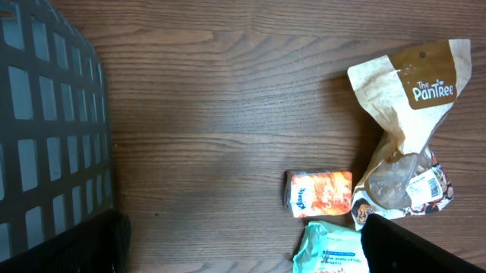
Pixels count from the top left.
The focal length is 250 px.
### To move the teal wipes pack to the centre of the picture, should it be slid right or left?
left

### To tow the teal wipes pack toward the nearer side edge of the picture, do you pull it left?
no

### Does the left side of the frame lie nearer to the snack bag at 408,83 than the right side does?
no

